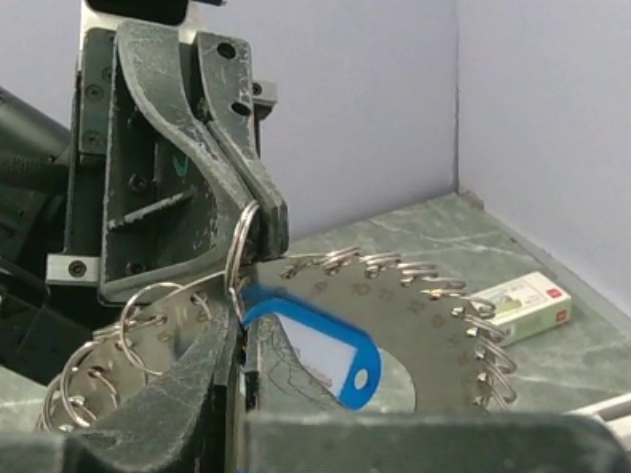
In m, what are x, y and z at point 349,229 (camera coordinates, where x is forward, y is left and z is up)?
(0.890, -0.046, 0.010)

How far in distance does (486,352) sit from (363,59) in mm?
686

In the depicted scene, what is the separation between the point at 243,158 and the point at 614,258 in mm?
632

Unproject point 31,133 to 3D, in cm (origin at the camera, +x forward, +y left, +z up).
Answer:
(27.4, 12.8, 4.6)

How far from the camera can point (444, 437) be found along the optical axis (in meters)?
0.034

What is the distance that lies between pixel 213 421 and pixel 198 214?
103 mm

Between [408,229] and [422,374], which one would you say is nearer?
[422,374]

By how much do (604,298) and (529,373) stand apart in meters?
0.159

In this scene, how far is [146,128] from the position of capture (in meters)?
0.217

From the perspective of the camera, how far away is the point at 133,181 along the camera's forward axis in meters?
0.209

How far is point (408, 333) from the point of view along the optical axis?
0.172 metres

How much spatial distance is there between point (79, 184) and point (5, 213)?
0.086 meters

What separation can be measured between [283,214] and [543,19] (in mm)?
629

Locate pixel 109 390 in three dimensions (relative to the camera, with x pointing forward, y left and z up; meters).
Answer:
(0.162, 0.054, -0.041)

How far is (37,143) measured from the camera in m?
0.273

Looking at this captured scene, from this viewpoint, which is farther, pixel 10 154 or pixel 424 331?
pixel 10 154

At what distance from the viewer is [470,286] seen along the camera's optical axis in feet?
2.489

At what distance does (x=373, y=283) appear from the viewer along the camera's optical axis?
0.545ft

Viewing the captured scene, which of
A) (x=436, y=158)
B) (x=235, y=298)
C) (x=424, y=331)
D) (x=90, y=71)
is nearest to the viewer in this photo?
(x=235, y=298)

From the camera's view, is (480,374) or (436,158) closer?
(480,374)

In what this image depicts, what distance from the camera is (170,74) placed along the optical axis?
0.213m

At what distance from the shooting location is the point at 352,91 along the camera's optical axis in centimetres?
82.7

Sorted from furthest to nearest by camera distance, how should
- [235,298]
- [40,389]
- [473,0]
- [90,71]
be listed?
[473,0]
[40,389]
[90,71]
[235,298]
